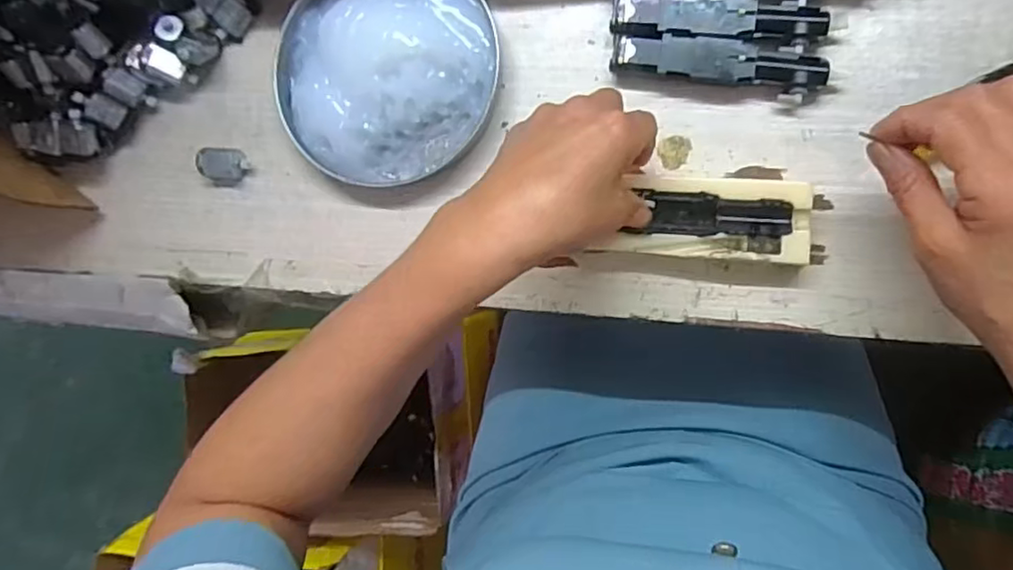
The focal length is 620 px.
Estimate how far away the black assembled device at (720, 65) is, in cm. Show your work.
Edges: (613, 44), (827, 81)
Real size: about 12.5 cm
Size in the image = sqrt((827 - 613)^2 + (81 - 44)^2) = 217 px
Depth = focal length * real size / size in the image = 620 * 12.5 / 217 = 35.7 cm
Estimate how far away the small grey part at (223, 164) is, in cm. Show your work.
Edges: (195, 167), (251, 167)
Real size: about 3.6 cm
Size in the image = 251 - 195 = 56 px
Depth = focal length * real size / size in the image = 620 * 3.6 / 56 = 39.9 cm
